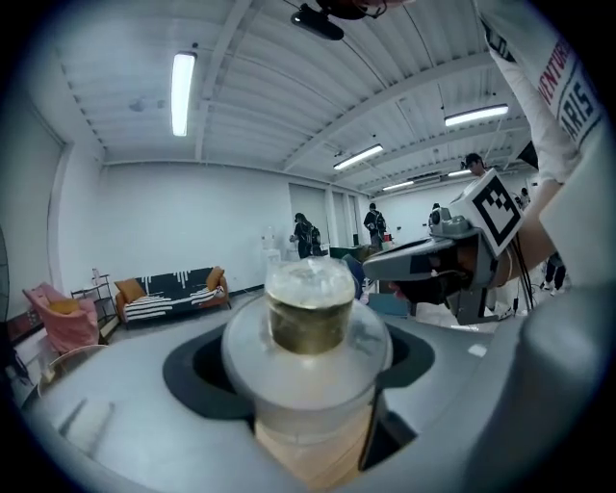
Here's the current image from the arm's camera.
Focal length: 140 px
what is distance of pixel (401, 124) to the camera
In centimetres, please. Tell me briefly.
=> In camera coordinates, pixel (401, 124) has a depth of 200.5 cm.
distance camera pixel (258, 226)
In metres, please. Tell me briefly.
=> Pixel (258, 226) lies at roughly 3.162 m from the camera.
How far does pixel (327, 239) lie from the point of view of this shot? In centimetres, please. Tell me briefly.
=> Pixel (327, 239) has a depth from the camera of 476.2 cm.
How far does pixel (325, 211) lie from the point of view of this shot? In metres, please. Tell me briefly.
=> The distance between the lens and pixel (325, 211) is 4.785 m.
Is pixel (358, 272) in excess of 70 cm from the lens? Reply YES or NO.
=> YES
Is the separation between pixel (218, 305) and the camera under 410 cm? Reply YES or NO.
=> YES
